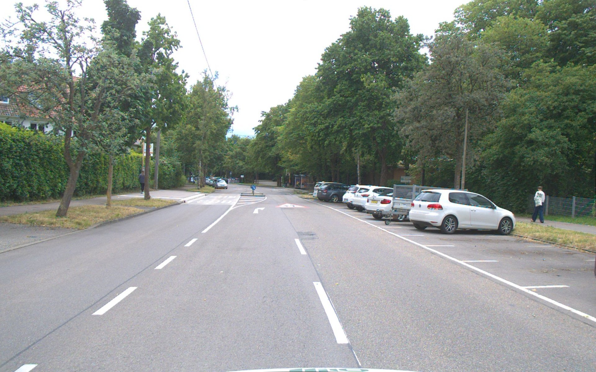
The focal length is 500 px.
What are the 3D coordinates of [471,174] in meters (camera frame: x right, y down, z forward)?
(11.64, -0.56, 34.47)

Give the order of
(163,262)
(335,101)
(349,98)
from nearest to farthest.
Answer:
1. (163,262)
2. (335,101)
3. (349,98)

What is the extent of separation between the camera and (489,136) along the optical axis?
31880mm

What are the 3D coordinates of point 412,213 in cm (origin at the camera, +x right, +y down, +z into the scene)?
(395, 104, 1809)

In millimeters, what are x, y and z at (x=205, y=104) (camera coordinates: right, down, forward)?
(-10682, -8140, 54871)

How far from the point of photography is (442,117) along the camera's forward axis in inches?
964

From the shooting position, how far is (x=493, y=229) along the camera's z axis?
1747 cm

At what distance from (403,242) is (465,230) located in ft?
19.9

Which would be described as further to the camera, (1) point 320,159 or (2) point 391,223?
(1) point 320,159

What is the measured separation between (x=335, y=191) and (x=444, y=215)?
23.6m

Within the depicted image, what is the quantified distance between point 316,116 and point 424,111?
1342cm

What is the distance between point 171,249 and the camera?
11.3 metres

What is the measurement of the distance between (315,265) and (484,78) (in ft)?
65.3

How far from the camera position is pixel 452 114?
78.6 feet

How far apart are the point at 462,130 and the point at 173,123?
16610 mm

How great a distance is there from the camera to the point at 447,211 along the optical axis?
1713 centimetres

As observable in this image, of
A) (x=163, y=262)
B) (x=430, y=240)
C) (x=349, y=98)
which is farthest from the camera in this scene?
(x=349, y=98)

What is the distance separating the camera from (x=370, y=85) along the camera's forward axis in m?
35.1

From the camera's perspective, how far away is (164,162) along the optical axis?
170ft

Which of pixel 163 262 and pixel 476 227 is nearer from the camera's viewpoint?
pixel 163 262

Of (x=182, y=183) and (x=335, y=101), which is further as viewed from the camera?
(x=182, y=183)

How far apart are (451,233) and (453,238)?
1.89 meters

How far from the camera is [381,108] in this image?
36968 mm
